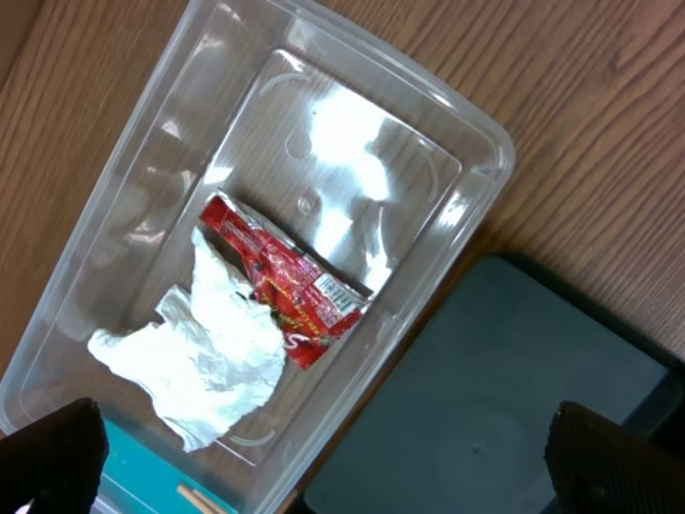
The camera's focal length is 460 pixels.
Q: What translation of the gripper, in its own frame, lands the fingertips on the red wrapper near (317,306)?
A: 0.6 centimeters to the left; 9.0 centimeters down; 19.8 centimeters forward.
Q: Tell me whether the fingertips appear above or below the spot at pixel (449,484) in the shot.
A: Above.
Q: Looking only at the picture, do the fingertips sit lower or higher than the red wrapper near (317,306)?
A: Lower.
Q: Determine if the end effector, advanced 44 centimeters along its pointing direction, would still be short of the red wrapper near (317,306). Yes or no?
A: No.
